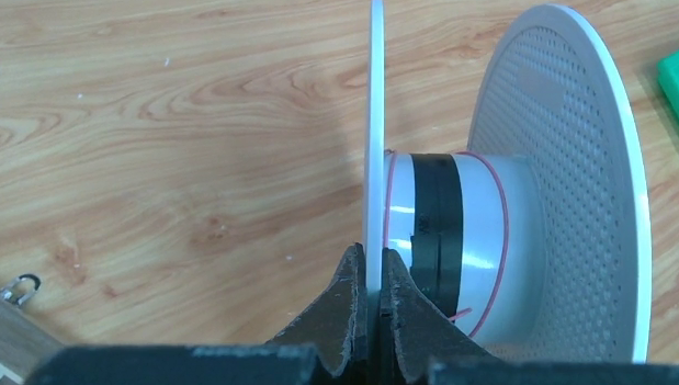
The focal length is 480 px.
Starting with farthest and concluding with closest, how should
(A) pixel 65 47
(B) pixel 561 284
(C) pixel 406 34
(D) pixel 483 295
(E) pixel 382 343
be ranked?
1. (C) pixel 406 34
2. (A) pixel 65 47
3. (D) pixel 483 295
4. (B) pixel 561 284
5. (E) pixel 382 343

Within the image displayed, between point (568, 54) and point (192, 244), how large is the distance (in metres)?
0.269

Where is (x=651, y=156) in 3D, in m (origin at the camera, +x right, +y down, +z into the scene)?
(0.330, -0.039, 0.476)

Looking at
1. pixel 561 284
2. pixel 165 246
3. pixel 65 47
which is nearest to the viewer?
pixel 561 284

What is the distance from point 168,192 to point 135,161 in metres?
0.031

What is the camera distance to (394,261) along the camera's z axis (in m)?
0.127

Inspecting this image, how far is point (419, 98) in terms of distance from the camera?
1.381 ft

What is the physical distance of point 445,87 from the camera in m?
0.432

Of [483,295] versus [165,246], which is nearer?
[483,295]

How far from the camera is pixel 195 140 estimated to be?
0.358 metres

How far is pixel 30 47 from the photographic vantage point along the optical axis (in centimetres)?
34.9

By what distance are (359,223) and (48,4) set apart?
0.276m

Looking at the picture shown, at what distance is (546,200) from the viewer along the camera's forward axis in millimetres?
161

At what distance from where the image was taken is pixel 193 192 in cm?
34.6

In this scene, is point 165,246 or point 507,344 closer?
point 507,344

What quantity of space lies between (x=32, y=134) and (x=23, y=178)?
1.22 inches

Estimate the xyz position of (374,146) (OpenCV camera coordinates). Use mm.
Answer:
(9, -12, 122)

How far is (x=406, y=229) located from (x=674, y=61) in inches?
18.76

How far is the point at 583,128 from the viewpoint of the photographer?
0.134 meters

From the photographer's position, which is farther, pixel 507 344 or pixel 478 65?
pixel 478 65

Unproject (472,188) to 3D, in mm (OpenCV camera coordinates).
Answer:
(50, -2, 176)

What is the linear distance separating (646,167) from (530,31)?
38.7cm

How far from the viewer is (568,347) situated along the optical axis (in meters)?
0.137
